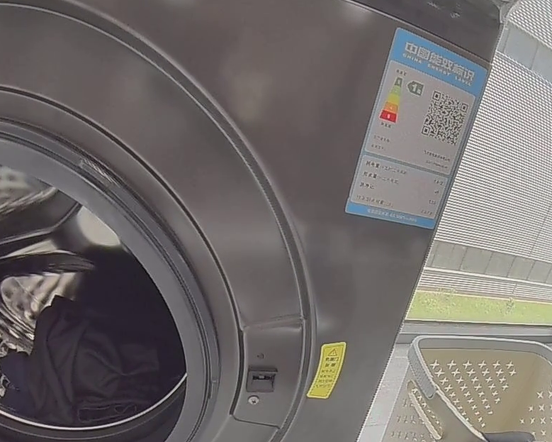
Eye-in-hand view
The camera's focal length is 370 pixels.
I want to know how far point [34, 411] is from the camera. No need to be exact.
Approximately 33 centimeters.
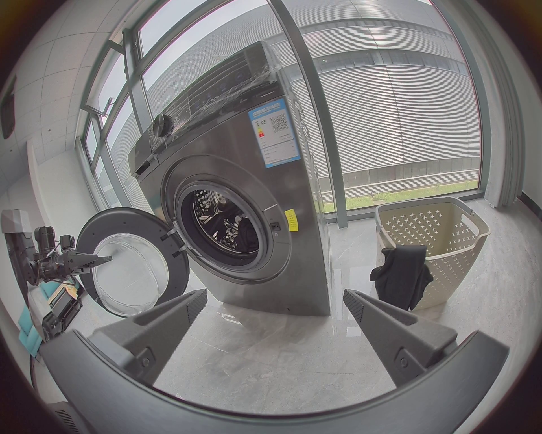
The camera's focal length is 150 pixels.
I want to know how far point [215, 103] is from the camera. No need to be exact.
Approximately 22 centimeters.
